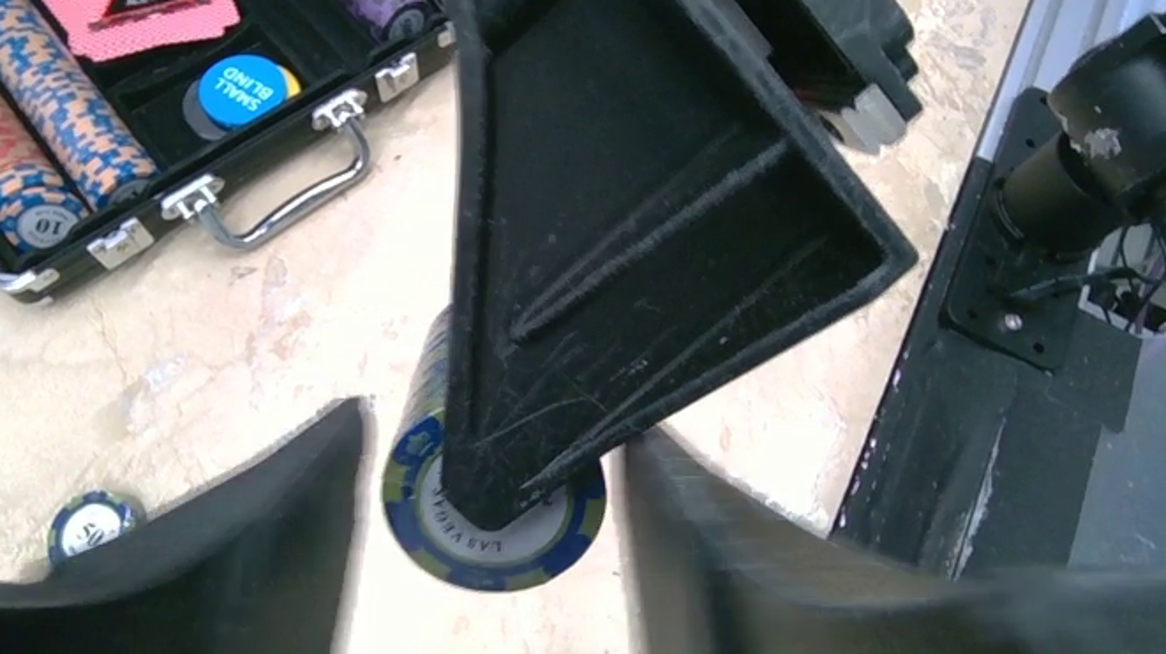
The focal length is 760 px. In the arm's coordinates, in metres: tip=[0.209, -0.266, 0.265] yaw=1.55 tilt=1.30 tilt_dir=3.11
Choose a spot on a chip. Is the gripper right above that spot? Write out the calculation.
Chip: at (101, 515)
Spot straight below the gripper: (491, 418)
Offset right in the picture ≈ -0.045 m
Offset up in the picture ≈ -0.028 m
Picture right, in the arm's axes = (cos(yaw), sin(yaw)) = (cos(1.55), sin(1.55)) = (0.021, 1.000)
Picture up, in the arm's axes = (-sin(yaw), cos(yaw)) = (-1.000, 0.021)
Move = offset right * picture right + offset up * picture up = -0.045 * (0.021, 1.000) + (-0.028) * (-1.000, 0.021) = (0.027, -0.046) m
New position = tip + move = (0.209, -0.266) + (0.027, -0.046) = (0.236, -0.312) m
Length of the move = sqrt(0.027^2 + (-0.046)^2) = 0.053 m
Lined up (within 0.02 m)? 0.053 >= 0.02, so no
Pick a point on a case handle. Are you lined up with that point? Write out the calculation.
Case handle: at (191, 203)
Spot straight below the gripper: (491, 418)
Offset right in the picture ≈ -0.164 m
Offset up in the picture ≈ 0.179 m
Picture right, in the arm's axes = (cos(yaw), sin(yaw)) = (cos(1.55), sin(1.55)) = (0.021, 1.000)
Picture up, in the arm's axes = (-sin(yaw), cos(yaw)) = (-1.000, 0.021)
Move = offset right * picture right + offset up * picture up = -0.164 * (0.021, 1.000) + 0.179 * (-1.000, 0.021) = (-0.182, -0.160) m
New position = tip + move = (0.209, -0.266) + (-0.182, -0.160) = (0.027, -0.426) m
Length of the move = sqrt((-0.182)^2 + (-0.160)^2) = 0.242 m
Lined up (within 0.02 m)? 0.242 >= 0.02, so no
